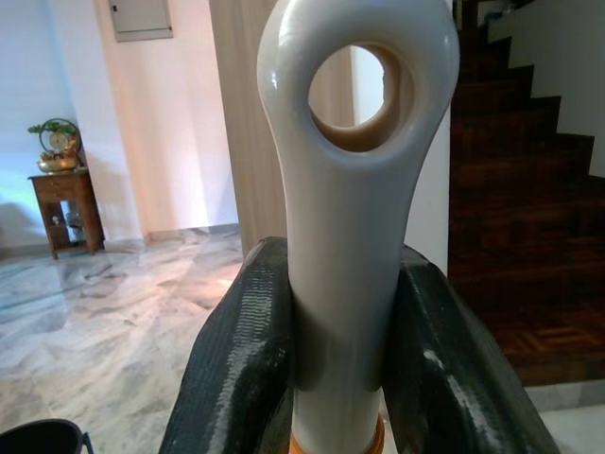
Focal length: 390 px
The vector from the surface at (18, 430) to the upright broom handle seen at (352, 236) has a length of 116 centimetres.
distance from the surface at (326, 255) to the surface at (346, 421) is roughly 4 centimetres
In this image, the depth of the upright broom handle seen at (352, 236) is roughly 6 centimetres.
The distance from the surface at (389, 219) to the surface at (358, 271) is 1 centimetre.
